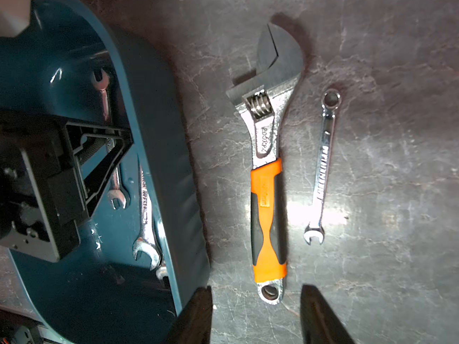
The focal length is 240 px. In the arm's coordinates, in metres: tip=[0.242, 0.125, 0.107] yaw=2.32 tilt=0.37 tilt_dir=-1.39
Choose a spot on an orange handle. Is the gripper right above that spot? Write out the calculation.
Orange handle: at (267, 193)
Where the gripper would land: (294, 202)
Offset right in the picture ~ -0.018 m
Offset up in the picture ~ 0.010 m
Picture right, in the arm's axes = (cos(yaw), sin(yaw)) = (cos(2.32), sin(2.32)) = (-0.681, 0.732)
Picture up, in the arm's axes = (-sin(yaw), cos(yaw)) = (-0.732, -0.681)
Move = offset right * picture right + offset up * picture up = -0.018 * (-0.681, 0.732) + 0.010 * (-0.732, -0.681) = (0.005, -0.020) m
New position = tip + move = (0.242, 0.125) + (0.005, -0.020) = (0.247, 0.105) m
Length of the move = sqrt(0.005**2 + (-0.020)**2) = 0.021 m
Lined up (within 0.02 m)? 0.021 >= 0.02, so no
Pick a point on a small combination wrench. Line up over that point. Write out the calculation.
Small combination wrench: at (323, 167)
Where the gripper would land: (294, 202)
Offset right in the picture ~ 0.020 m
Offset up in the picture ~ 0.029 m
Picture right, in the arm's axes = (cos(yaw), sin(yaw)) = (cos(2.32), sin(2.32)) = (-0.681, 0.732)
Picture up, in the arm's axes = (-sin(yaw), cos(yaw)) = (-0.732, -0.681)
Move = offset right * picture right + offset up * picture up = 0.020 * (-0.681, 0.732) + 0.029 * (-0.732, -0.681) = (-0.035, -0.005) m
New position = tip + move = (0.242, 0.125) + (-0.035, -0.005) = (0.207, 0.120) m
Length of the move = sqrt((-0.035)**2 + (-0.005)**2) = 0.035 m
Lined up before moving (within 0.02 m)? 0.035 >= 0.02, so no
